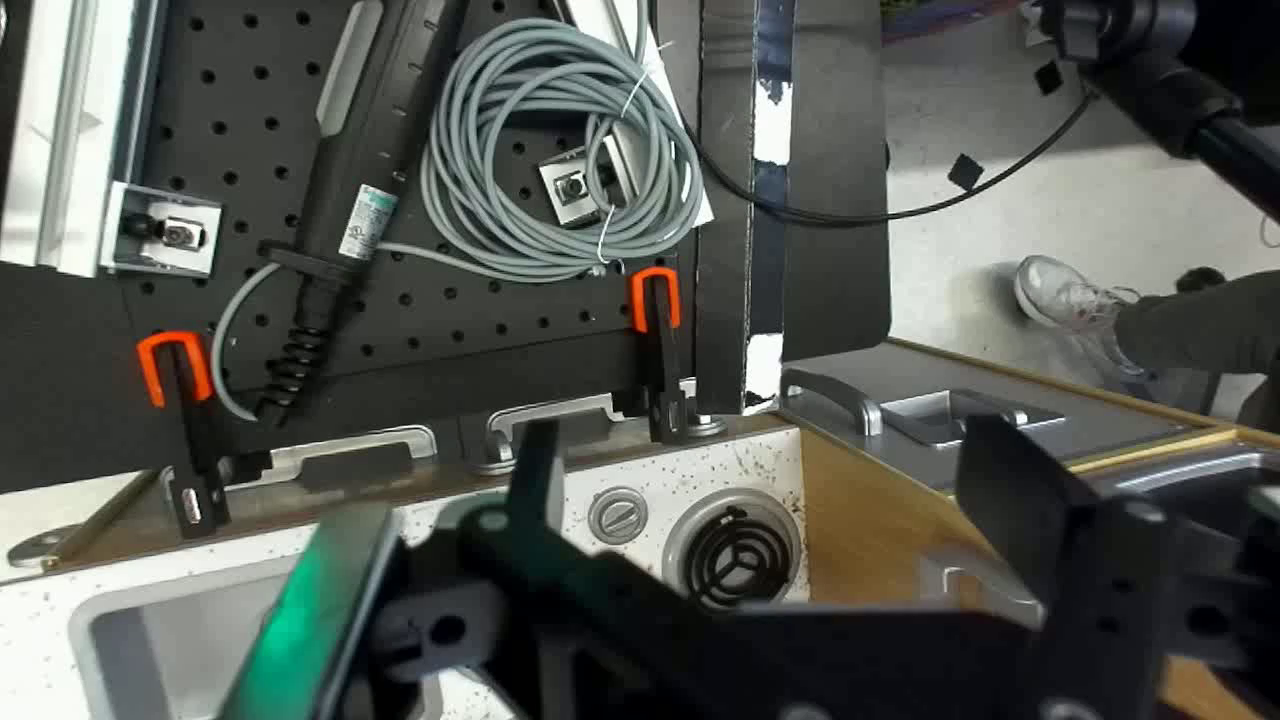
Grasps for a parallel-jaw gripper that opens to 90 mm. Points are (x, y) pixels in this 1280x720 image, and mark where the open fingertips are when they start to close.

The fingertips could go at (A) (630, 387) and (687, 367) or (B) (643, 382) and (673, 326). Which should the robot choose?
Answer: A

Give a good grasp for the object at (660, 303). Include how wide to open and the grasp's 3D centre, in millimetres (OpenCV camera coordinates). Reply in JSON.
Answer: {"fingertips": [[628, 358], [687, 350]], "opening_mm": 39, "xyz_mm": [12, -3, 446]}

